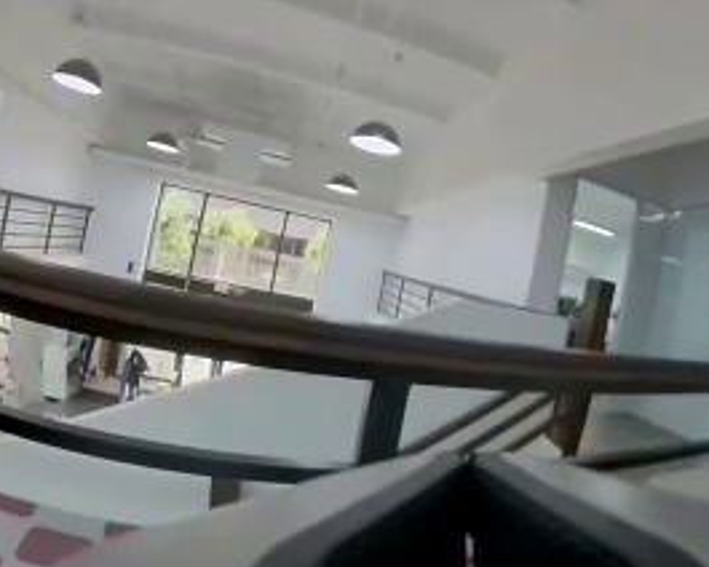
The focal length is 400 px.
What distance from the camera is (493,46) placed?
347.6 centimetres

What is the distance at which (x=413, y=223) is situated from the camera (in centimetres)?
535.7

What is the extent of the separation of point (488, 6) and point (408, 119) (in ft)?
6.516

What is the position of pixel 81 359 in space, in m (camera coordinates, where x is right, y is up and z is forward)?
(-3.796, -1.066, 5.336)

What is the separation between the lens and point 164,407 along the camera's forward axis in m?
1.799

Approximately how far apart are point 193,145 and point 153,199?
0.888 m

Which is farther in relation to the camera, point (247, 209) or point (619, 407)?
point (247, 209)

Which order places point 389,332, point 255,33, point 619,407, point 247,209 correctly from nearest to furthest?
1. point 389,332
2. point 619,407
3. point 255,33
4. point 247,209

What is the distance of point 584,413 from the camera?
88.22 inches

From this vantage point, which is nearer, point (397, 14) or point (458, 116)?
point (397, 14)

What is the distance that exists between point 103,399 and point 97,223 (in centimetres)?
233.0

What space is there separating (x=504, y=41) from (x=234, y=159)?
12.016ft

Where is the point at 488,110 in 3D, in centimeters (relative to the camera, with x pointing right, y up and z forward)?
(139.3, 188.6, 396.0)

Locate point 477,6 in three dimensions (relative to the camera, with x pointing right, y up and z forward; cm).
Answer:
(98.9, 247.5, 299.8)

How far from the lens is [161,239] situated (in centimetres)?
524.2

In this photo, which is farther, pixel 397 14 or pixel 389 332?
pixel 397 14

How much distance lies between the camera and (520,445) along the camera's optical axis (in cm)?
233.3

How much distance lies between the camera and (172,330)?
51.0cm

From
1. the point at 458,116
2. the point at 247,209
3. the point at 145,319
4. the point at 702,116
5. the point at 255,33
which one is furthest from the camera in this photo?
the point at 247,209

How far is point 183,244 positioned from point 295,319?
17.110ft

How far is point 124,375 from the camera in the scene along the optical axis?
5.472 meters

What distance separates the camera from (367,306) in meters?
5.414

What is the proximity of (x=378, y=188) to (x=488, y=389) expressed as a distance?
510.6cm
